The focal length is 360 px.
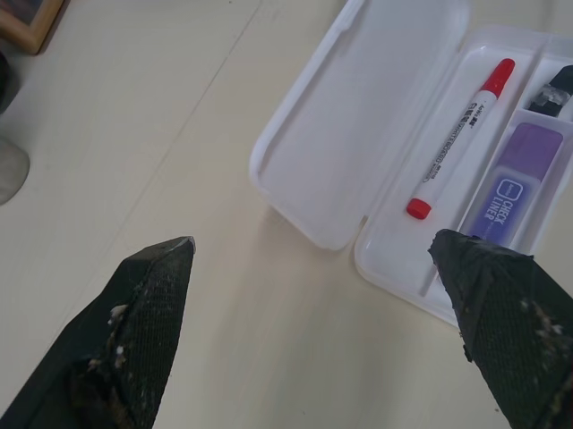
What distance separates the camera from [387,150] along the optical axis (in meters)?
0.246

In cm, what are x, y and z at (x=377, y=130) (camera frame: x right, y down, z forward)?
(6.0, -5.6, 23.4)

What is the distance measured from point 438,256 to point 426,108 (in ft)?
0.603

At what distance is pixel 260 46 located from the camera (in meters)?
0.337

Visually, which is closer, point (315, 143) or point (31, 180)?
point (315, 143)

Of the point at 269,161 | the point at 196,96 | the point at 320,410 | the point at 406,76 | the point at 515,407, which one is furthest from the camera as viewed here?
the point at 196,96

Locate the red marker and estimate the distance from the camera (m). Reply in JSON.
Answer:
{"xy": [461, 126], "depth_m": 0.230}

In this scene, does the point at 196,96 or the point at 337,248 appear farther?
the point at 196,96

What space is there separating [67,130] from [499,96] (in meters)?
0.394

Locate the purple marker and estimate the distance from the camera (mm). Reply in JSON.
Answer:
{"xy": [515, 192], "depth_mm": 204}

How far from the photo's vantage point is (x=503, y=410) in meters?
0.071

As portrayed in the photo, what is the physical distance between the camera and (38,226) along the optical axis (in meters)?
0.320

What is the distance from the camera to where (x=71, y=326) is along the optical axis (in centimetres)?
6.3

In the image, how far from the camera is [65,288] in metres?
0.285

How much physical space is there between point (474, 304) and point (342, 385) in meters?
0.146

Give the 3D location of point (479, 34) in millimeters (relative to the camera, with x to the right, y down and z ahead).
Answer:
(148, -138, 268)

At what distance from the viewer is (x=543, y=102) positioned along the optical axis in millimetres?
228

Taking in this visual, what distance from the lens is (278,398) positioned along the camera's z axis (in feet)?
0.687

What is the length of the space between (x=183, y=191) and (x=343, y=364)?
17.9cm
